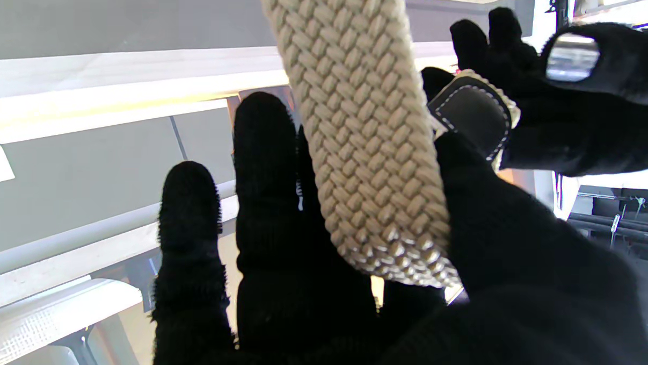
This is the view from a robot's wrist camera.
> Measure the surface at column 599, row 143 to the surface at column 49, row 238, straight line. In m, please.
0.407 m
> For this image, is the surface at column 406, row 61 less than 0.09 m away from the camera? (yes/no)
Yes
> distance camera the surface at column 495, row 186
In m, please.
0.067 m
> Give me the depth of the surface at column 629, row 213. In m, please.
2.862 m
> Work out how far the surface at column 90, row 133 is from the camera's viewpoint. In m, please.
0.286 m
